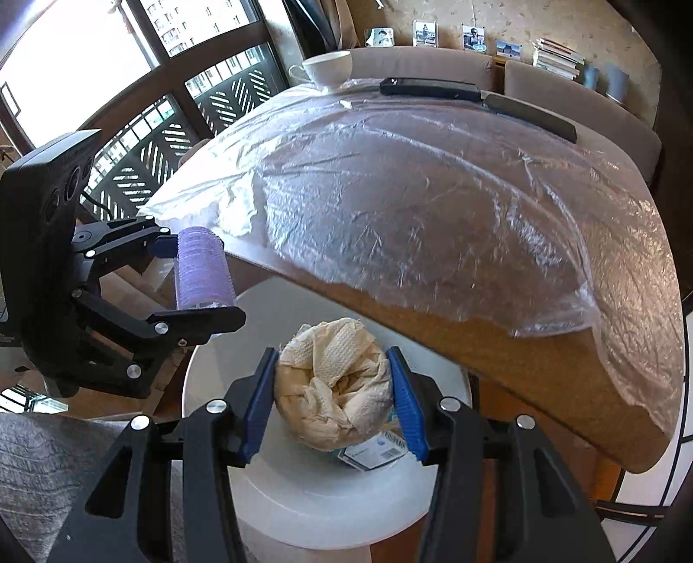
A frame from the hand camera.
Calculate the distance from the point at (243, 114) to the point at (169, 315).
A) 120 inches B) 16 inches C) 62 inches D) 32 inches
C
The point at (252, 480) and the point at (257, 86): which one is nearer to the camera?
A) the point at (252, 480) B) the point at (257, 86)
A
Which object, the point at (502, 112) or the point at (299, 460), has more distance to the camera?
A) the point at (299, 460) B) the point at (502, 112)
A
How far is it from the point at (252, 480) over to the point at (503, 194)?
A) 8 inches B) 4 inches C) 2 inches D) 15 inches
D
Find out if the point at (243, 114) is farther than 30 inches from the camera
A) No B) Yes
B
